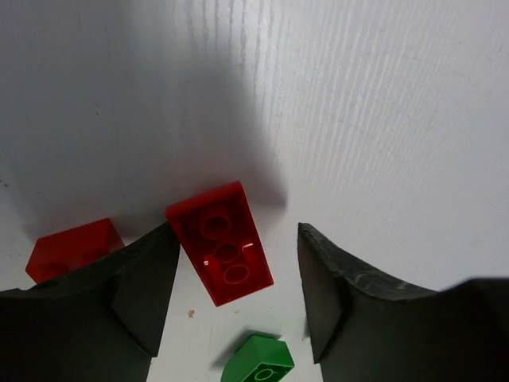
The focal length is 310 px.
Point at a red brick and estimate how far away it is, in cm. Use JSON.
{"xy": [223, 251], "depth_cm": 14.1}
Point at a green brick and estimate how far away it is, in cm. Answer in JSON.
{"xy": [258, 361], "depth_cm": 19.8}
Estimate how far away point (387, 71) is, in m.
0.14
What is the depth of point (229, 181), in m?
0.14
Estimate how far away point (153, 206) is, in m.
0.14
